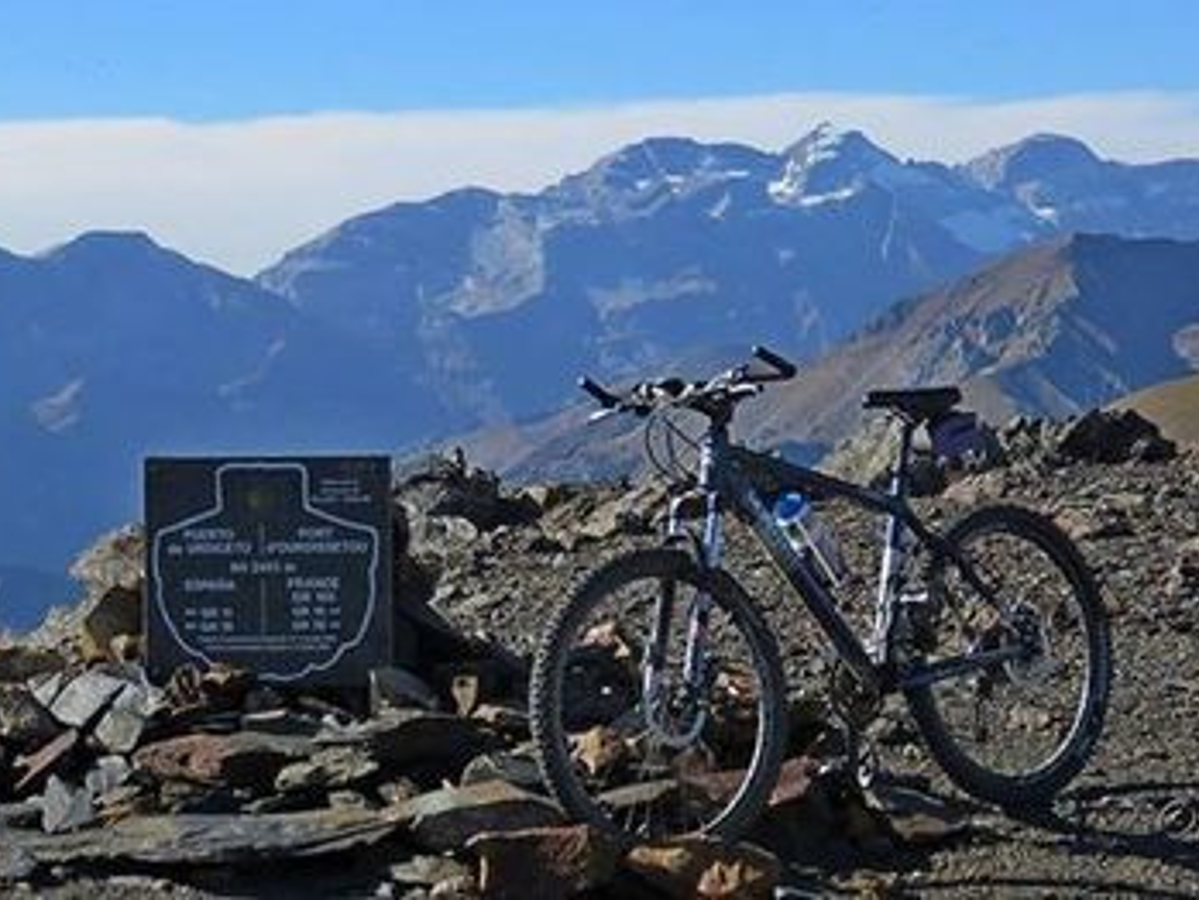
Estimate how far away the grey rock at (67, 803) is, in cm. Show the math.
Opposite edges: (54, 774), (54, 832)
Real size ≈ 18.0 cm
Size in the image = 832 - 774 = 58 px
Focal length ≈ 2530 px
Depth = focal length * real size / size in the image = 2530 * 18.0 / 58 = 785.2 cm
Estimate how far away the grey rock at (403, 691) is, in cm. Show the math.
Opposite edges: (370, 700), (439, 701)
Real size ≈ 23.8 cm
Size in the image = sqrt((439 - 370)^2 + (701 - 700)^2) = 69 px
Depth = focal length * real size / size in the image = 2530 * 23.8 / 69 = 872.7 cm
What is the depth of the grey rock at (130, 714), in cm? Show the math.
Opposite edges: (155, 687), (107, 752)
Real size ≈ 26.7 cm
Size in the image = sqrt((155 - 107)^2 + (752 - 687)^2) = 81 px
Depth = focal length * real size / size in the image = 2530 * 26.7 / 81 = 834.0 cm
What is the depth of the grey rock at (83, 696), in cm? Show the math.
Opposite edges: (59, 723), (112, 675)
Real size ≈ 24.3 cm
Size in the image = sqrt((112 - 59)^2 + (723 - 675)^2) = 72 px
Depth = focal length * real size / size in the image = 2530 * 24.3 / 72 = 853.9 cm
